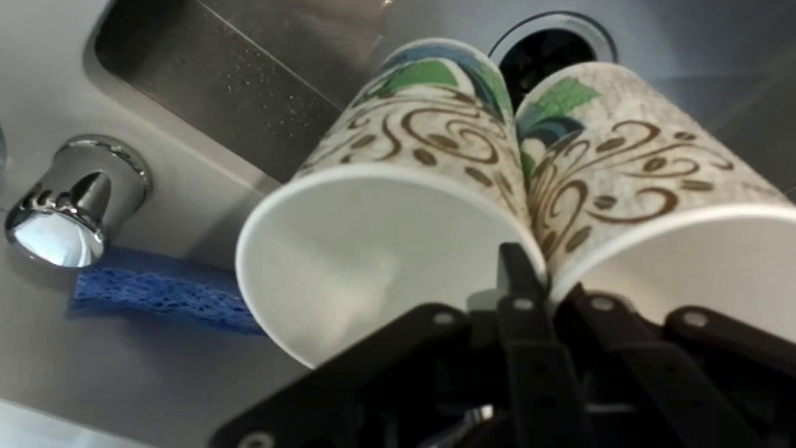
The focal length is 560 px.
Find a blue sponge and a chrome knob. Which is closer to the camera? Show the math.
Blue sponge: pixel (161, 293), depth ≈ 28.3 cm
Chrome knob: pixel (80, 201), depth ≈ 25.5 cm
Compare the depths: 25.5 < 28.3
Answer: chrome knob
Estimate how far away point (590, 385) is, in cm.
12.2
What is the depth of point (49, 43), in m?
0.255
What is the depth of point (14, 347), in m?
0.266
